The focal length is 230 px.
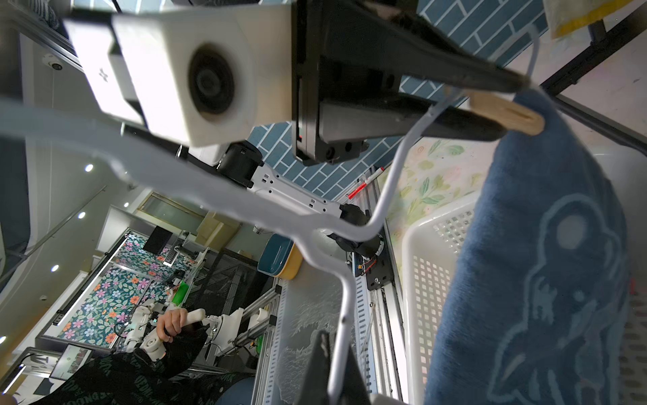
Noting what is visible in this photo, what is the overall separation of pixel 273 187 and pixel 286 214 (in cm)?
38.1

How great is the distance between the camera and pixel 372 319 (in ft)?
1.597

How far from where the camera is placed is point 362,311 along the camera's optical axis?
515 mm

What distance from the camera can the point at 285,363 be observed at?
64.2 cm

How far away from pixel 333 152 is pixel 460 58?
0.074 meters

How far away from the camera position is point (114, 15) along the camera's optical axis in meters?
0.070

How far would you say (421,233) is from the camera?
0.380 m

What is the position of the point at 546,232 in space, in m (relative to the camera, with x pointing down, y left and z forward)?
(0.010, -0.111, 0.114)

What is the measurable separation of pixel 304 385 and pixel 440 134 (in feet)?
0.352

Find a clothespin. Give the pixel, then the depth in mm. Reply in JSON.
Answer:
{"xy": [525, 119], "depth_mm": 98}

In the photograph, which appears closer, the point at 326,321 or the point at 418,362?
the point at 418,362

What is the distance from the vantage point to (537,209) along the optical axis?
0.366 ft

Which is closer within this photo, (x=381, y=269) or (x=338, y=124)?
(x=338, y=124)

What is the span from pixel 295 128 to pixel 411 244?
304 mm

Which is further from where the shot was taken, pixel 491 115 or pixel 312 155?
pixel 312 155

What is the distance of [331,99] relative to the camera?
0.117 meters

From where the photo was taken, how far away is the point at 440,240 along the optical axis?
0.382m

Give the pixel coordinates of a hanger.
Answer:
[344, 316]

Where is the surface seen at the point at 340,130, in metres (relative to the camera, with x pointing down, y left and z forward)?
(-0.040, -0.008, 0.123)
